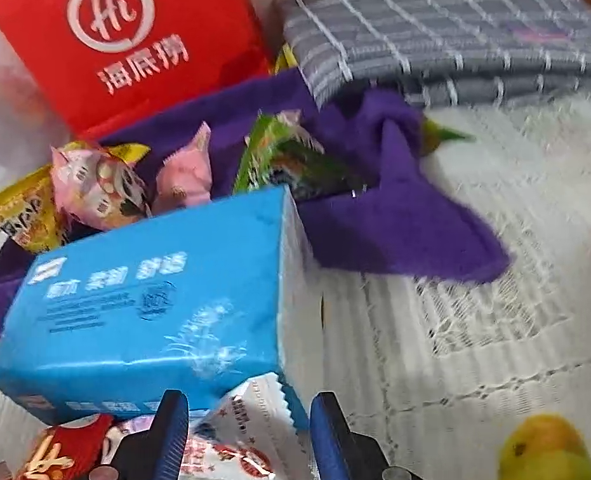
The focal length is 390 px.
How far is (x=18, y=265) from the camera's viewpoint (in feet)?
0.926

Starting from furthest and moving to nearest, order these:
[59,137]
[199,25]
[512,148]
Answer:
[59,137], [199,25], [512,148]

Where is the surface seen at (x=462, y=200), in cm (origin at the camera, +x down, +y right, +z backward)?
(-2.6, 9.7, -21.4)

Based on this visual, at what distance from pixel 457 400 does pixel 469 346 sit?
0.026m

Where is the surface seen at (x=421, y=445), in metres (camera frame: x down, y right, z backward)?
(0.075, 0.050, -0.128)

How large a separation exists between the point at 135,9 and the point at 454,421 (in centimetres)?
38.7

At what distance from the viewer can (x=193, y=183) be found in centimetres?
27.2

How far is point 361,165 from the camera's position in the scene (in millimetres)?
239

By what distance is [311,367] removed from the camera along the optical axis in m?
0.144

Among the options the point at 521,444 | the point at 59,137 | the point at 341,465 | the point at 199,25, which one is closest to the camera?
the point at 341,465

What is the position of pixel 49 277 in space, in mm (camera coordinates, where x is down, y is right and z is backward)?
(16, -124, -170)

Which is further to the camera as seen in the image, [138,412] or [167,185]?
[167,185]

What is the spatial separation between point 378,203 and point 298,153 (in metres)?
0.050

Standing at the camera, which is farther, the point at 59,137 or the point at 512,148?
the point at 59,137

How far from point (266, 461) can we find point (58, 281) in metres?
0.129

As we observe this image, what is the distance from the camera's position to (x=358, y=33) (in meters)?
0.301

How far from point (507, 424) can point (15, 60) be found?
1.912 ft

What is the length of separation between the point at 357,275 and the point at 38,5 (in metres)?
0.378

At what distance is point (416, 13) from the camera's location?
31.9 centimetres

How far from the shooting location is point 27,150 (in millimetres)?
366

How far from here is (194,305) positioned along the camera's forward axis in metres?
0.129

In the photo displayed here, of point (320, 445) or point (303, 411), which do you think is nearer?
point (320, 445)

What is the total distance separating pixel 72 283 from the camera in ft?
0.521
